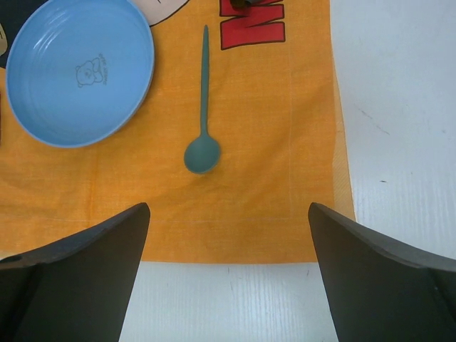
Does the end effector need a leftward or rightward shift to align with the blue plate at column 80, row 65? Answer in a sentence. -> With respect to the fingers, the blue plate is located on the left.
What is the distance between the camera and the dark teal spoon? Answer in a sentence. -> The distance from the camera to the dark teal spoon is 12.2 inches.
The dark teal spoon on the left side of the tool? Write 1 for yes and 0 for no. -> 1
distance from camera to the blue plate? Answer in a sentence. -> The estimated depth of the blue plate from the camera is 13.9 inches.
